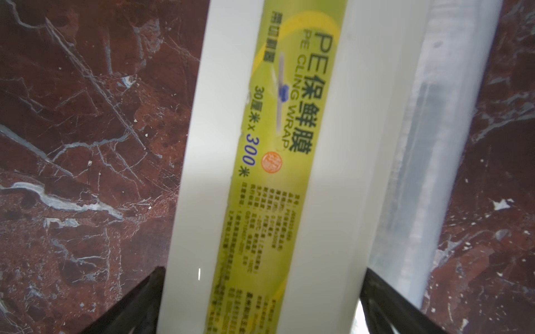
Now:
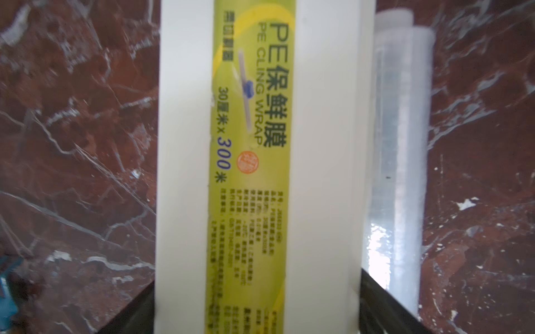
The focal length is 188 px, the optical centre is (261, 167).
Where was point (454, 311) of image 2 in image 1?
[465, 320]
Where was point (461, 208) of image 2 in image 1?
[496, 208]
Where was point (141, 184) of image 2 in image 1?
[132, 97]
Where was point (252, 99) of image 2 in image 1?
moved
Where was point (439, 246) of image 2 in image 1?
[466, 245]
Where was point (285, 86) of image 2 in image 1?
moved
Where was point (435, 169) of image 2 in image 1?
[481, 160]
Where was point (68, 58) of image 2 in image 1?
out of view
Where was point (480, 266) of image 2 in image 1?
[500, 274]
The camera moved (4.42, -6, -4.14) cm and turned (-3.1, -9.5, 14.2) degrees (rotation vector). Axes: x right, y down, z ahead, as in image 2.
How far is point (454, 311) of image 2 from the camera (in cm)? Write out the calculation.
In image 1: (465, 320)
Lens distortion: small, but non-square pixels can throw off triangulation
Depth by eye ≈ 17.4 cm
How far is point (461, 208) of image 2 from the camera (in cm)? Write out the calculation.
In image 1: (496, 208)
Lens distortion: small
Corrected for the turn = (496, 208) rotated by (3.1, 9.5, -14.2) degrees = (600, 128)
Shift in x = 600 - 461 = 139 px
Pixels from centre = 600 - 261 = 339 px
Depth = (focal length × move right - pixels from centre × move ahead) / shift = (188 × 4.42 - 339 × (-4.14)) / 139 = (830.96 - (-1403.46)) / 139 = 2234.42 / 139 = 16.1 cm
